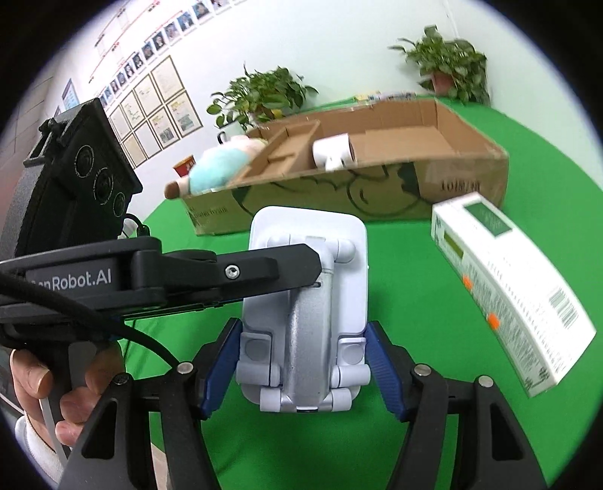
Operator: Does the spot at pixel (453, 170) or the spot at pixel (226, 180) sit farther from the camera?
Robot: The spot at pixel (226, 180).
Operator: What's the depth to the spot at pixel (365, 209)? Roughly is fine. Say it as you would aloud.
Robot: Two hundred thirty-one millimetres.
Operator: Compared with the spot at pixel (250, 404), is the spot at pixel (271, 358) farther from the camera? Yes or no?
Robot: No.
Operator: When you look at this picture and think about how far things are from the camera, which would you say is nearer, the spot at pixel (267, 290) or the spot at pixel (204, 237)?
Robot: The spot at pixel (267, 290).
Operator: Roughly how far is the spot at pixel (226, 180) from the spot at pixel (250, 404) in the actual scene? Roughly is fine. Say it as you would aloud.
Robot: Two hundred fifty-two millimetres.
